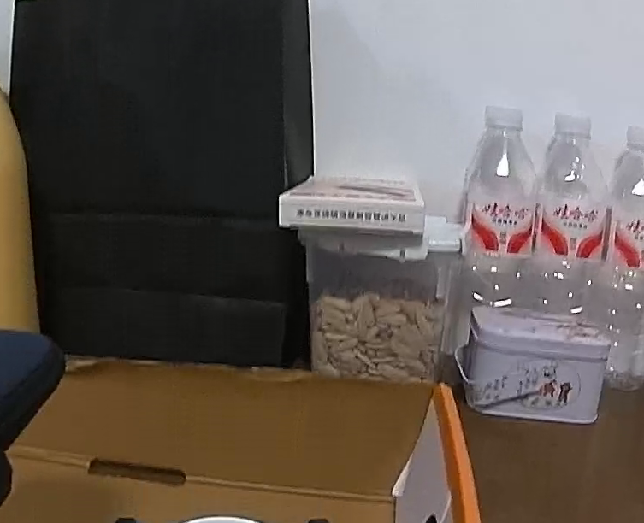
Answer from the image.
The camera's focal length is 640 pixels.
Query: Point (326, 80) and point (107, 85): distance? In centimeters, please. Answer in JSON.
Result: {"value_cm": 19.1}
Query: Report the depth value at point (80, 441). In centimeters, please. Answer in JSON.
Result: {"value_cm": 33.4}
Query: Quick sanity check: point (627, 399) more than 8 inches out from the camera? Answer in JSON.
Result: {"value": true}
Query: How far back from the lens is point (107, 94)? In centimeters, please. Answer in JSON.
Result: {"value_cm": 48.7}
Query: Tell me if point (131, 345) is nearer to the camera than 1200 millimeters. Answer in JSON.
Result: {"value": true}
